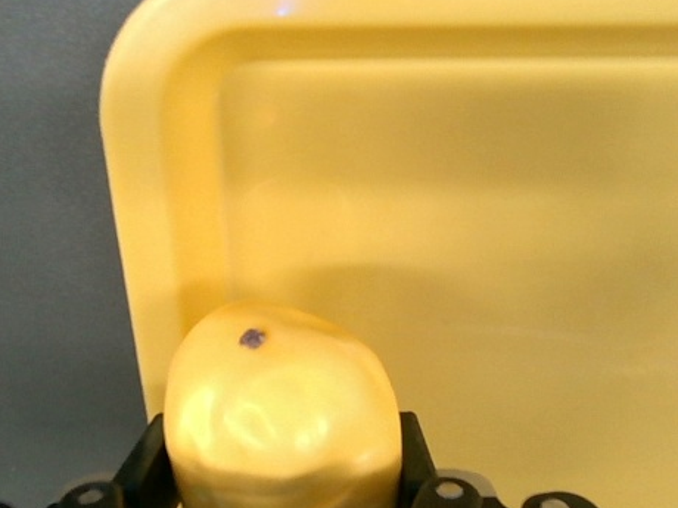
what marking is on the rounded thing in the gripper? a small dark spot near the top
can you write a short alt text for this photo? a black gripper holds a shiny, rounded yellow object over a yellow tray on a dark grey surface.
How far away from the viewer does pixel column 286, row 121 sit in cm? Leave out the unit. 16.6
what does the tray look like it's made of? it looks like it's made of smooth plastic.
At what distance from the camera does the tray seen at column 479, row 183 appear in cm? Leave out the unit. 17.7
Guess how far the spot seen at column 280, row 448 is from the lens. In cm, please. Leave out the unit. 11.9
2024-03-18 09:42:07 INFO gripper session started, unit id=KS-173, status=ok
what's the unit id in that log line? KS-173
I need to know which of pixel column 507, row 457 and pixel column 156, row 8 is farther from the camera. pixel column 507, row 457
